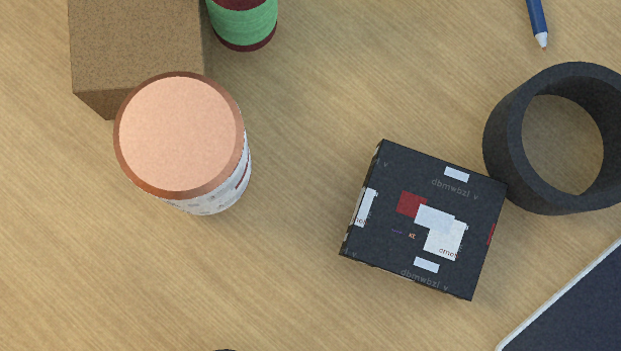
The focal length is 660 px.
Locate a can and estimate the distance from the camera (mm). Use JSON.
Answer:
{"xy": [184, 143], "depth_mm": 324}

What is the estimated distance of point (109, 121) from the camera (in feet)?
1.461

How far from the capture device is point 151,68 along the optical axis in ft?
1.225

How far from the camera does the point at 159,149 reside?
323mm

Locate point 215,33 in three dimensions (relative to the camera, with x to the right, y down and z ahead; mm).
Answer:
(-65, -97, 450)

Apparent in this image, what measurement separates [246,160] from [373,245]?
10.5 centimetres

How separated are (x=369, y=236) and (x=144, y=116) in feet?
0.550

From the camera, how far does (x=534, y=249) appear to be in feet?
1.480

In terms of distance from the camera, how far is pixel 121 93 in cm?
38.2

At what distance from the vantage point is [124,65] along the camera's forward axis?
373mm

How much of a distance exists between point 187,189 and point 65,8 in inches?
8.36

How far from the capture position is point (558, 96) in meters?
0.466

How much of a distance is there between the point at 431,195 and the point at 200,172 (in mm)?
168

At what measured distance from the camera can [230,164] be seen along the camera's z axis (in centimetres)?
32.5

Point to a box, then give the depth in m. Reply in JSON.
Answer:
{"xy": [424, 220], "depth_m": 0.422}

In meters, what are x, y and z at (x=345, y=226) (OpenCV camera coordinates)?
(0.024, 0.034, 0.446)
